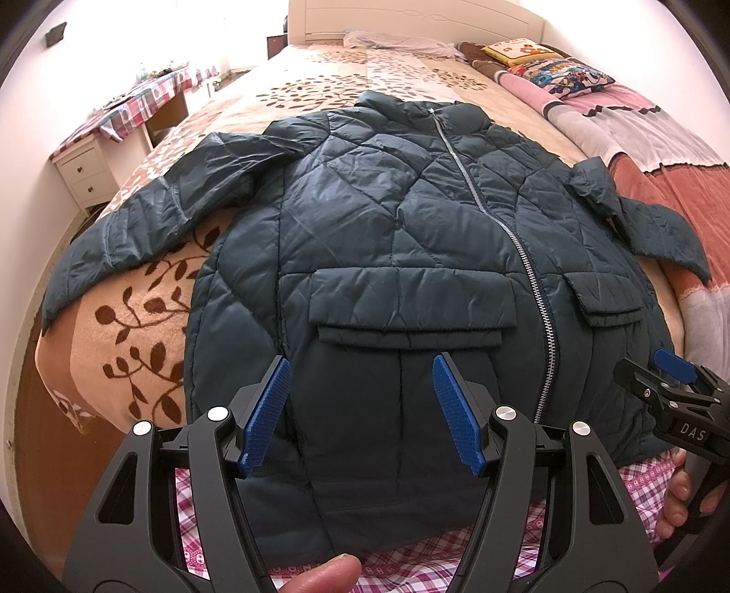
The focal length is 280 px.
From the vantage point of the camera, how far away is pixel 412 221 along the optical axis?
0.725 feet

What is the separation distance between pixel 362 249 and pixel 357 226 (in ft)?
0.074

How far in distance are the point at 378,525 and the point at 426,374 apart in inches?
4.77

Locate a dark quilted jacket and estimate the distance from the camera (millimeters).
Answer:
(393, 237), 215 millimeters

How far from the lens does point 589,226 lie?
27.6cm

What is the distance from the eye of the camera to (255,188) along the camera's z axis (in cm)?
25.9

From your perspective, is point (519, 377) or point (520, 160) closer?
point (519, 377)

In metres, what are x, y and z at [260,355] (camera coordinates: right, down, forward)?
(-0.067, 0.042, 0.172)

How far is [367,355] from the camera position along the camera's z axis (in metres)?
0.173

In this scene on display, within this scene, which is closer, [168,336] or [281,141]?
[168,336]

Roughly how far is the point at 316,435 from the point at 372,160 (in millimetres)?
279

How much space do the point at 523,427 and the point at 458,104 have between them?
0.576 m

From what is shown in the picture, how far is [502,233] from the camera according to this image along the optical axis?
0.736 feet

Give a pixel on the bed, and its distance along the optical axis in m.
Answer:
[137,329], 0.194 m

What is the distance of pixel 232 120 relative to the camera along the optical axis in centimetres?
44.4

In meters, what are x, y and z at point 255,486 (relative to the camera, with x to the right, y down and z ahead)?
(-0.068, 0.125, 0.138)

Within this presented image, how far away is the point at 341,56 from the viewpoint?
0.883 meters

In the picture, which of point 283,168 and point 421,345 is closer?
point 421,345

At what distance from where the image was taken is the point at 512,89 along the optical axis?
759 mm
